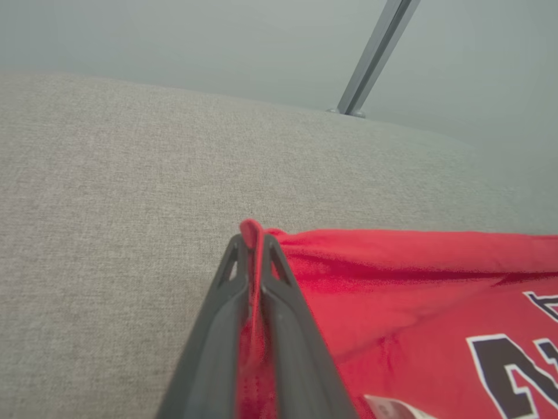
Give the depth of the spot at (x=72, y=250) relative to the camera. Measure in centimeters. The camera is 13.4cm from the spot at (x=72, y=250).
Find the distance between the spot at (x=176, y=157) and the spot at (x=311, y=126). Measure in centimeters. The distance is about 15.7cm.
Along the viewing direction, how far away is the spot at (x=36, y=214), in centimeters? 14.2cm.
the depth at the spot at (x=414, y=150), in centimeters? About 32.7cm from the camera.
